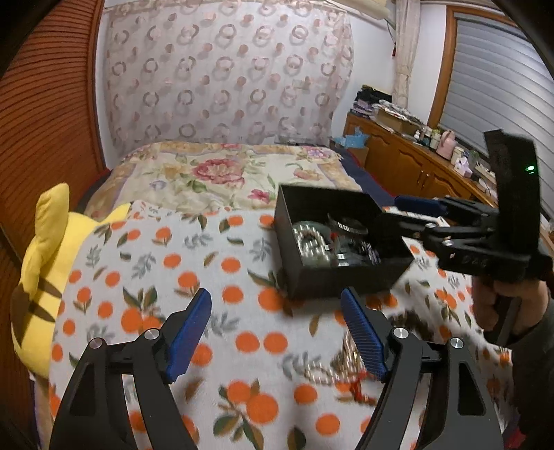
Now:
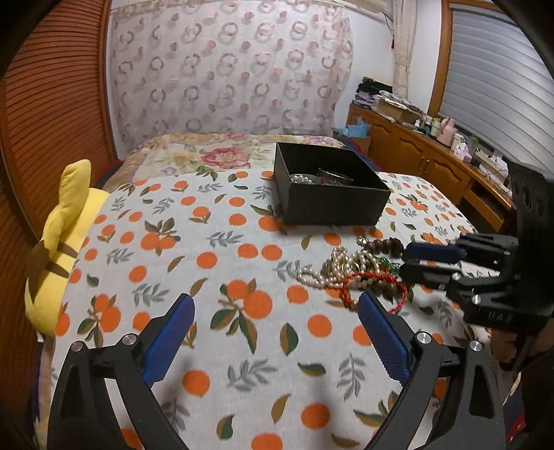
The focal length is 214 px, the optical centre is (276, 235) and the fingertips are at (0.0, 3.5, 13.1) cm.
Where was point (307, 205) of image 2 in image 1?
[317, 284]
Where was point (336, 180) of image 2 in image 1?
[348, 235]
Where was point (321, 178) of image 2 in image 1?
[330, 230]
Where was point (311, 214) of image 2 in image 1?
[320, 289]
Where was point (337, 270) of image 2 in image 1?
[349, 364]
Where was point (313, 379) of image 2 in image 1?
out of view
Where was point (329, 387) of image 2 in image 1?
out of view
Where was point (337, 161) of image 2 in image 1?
[349, 206]
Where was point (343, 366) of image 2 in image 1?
out of view
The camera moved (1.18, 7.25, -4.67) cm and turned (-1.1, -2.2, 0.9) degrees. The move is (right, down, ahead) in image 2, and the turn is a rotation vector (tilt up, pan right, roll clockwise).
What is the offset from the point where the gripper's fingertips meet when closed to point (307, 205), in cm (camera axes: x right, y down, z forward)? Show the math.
Same point in image 1: (317, 284)
Lens distortion: small
Without the rotation = (317, 284) rotated by (1.1, 2.2, -0.9) degrees = (326, 279)
Disparity in y = 279 − 205 = 74 px
Pixels from centre = 279 − 235 = 44 px
Depth = (focal length × move down − pixels from centre × move ahead) / disparity = (214 × 7.25 − 44 × (-4.67)) / 74 = (1551.5 − (-205.48)) / 74 = 1756.98 / 74 = 23.7 cm
Right of the camera ≈ 3.5 cm
Down from the camera ≈ -3.5 cm
Offset = (right, down, depth) − fingertips = (3.5, -3.5, 23.7) − (0.0, 3.5, 13.1) = (3.5, -7.0, 10.6) cm
Between the fingers? no
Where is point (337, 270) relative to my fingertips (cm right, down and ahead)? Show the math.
Same point in image 1: (349, 364)
Lens distortion: too large to triangulate
Estimated depth ≈ 19.5 cm
Right of the camera ≈ 5.7 cm
Down from the camera ≈ 3.3 cm
Offset = (right, down, depth) − fingertips = (5.7, 3.3, 19.5) − (0.0, 3.5, 13.1) = (5.7, -0.2, 6.4) cm
Between the fingers? no
